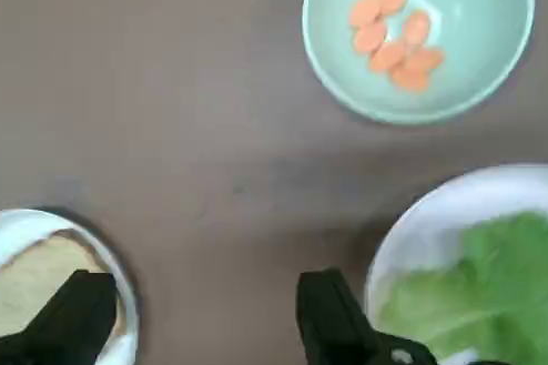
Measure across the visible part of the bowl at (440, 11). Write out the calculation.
Actual size ≈ 12.5 cm
Opposite edges: (303, 11), (534, 11)
Size in pixels = 534 - 303 = 231 px
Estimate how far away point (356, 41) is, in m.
0.29
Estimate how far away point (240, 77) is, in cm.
31.7
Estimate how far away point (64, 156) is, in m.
0.36
